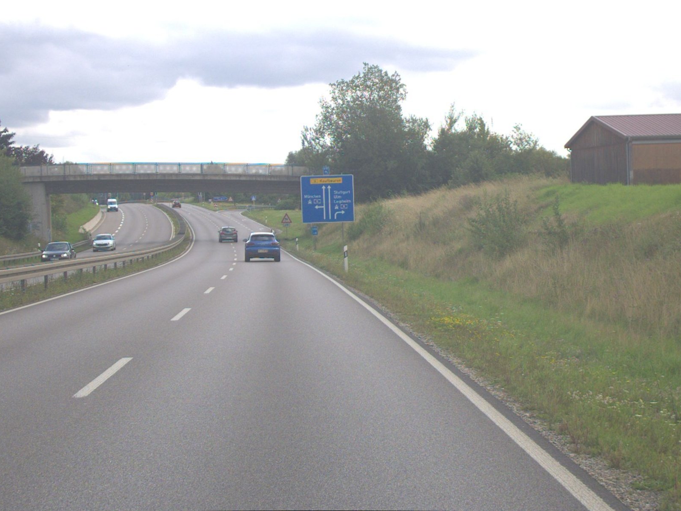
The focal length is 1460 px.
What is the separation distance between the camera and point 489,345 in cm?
1969

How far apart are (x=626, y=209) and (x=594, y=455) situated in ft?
91.7

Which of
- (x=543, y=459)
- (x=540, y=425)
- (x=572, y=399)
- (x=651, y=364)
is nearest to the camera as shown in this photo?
(x=543, y=459)

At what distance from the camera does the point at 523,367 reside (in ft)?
55.7

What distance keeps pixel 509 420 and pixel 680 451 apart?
1.91m

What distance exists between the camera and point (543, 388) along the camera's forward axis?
1384cm

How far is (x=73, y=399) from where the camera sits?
520 inches

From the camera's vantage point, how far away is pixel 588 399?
43.9 feet

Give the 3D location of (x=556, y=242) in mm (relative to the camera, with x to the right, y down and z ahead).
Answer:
(5549, -344, 37512)

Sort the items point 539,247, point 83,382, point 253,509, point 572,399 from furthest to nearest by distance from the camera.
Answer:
point 539,247
point 83,382
point 572,399
point 253,509

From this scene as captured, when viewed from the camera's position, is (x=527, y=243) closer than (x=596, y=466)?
No

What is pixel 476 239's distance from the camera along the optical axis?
180 ft

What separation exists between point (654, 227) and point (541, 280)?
5.16 metres

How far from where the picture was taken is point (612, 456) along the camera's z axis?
1005 centimetres

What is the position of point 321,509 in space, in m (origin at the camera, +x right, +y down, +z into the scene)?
(-0.11, 1.40, 8.14)

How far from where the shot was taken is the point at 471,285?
40.5m

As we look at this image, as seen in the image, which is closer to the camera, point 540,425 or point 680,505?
point 680,505

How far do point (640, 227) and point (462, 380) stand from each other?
58.3 ft

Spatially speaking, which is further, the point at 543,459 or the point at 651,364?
the point at 651,364

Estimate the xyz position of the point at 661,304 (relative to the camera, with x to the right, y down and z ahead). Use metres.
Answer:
(5.13, 0.77, 23.40)

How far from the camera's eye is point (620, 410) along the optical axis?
42.6ft

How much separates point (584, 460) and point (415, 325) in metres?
14.4

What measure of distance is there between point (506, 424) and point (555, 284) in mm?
20989
